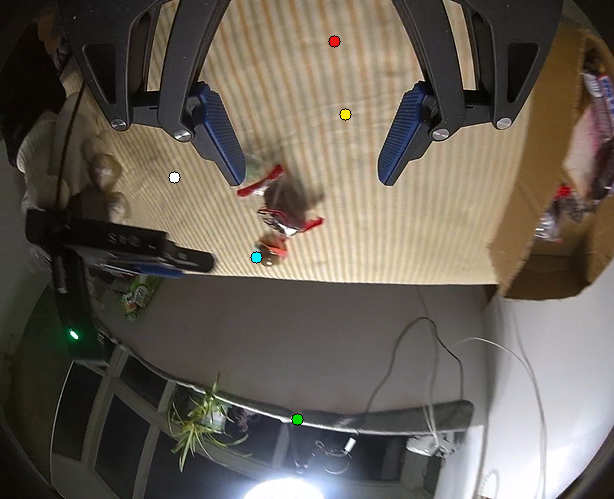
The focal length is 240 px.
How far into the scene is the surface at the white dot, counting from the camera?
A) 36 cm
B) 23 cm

B)

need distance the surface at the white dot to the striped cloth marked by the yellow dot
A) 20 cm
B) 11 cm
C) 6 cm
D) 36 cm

A)

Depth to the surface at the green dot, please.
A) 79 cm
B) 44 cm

B)

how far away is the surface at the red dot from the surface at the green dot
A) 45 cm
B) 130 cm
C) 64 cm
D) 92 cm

C)

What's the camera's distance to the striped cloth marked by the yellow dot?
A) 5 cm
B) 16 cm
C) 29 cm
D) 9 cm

B)

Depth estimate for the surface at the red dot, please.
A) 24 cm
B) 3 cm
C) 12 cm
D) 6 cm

C)

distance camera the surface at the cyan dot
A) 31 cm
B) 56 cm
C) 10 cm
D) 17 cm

A)

